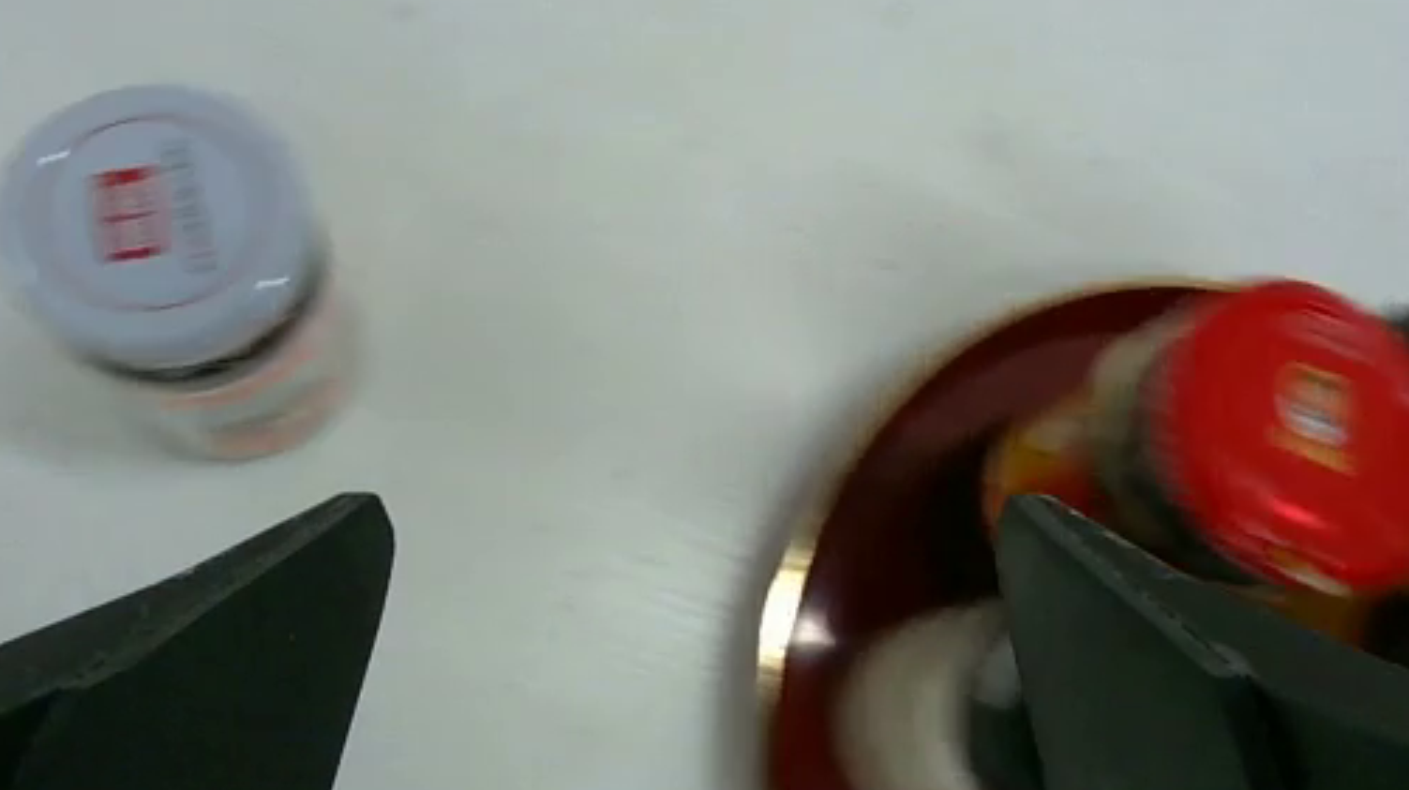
Width of the white-capped jar at (161, 240) please. (Unit: centimeters)
around 5.8 cm
Length of the white-capped jar at (161, 240) (centimeters)?
around 10.4 cm
Quick one: depth of the red-capped jar at (1272, 439) (centimeters)?
around 21.8 cm
